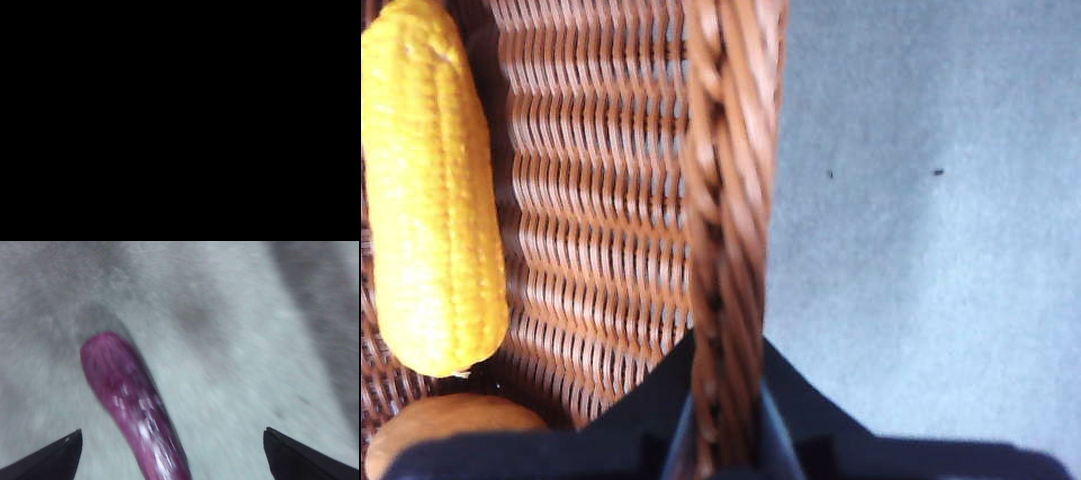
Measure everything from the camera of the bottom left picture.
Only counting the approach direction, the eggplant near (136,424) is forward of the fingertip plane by four centimetres.
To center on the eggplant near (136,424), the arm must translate left.
